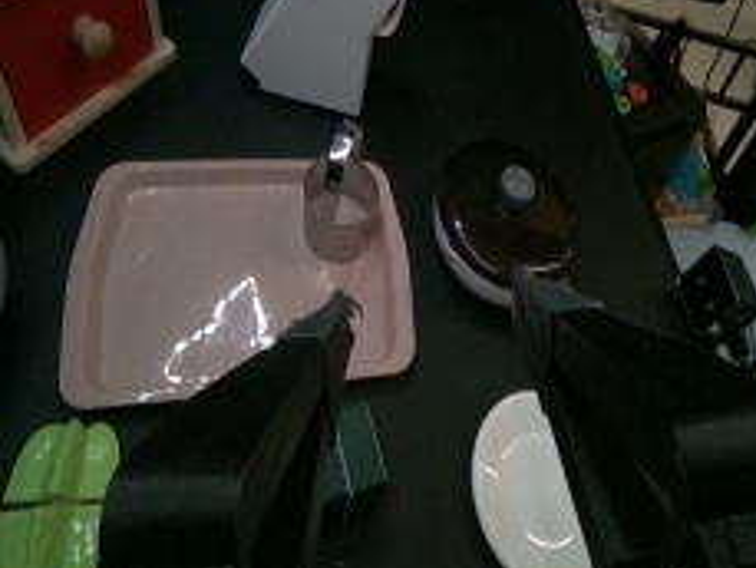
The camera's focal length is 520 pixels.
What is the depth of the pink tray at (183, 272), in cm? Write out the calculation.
True size ≈ 19.9 cm
Edge pixels: (68, 290), (403, 258)
Size in pixels = sqrt((403 - 68)^2 + (290 - 258)^2) = 337 px
Distance = focal length * true size / size in pixels = 520 * 19.9 / 337 = 30.7 cm
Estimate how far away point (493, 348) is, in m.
0.349
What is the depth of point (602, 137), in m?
0.496
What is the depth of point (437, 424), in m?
0.314
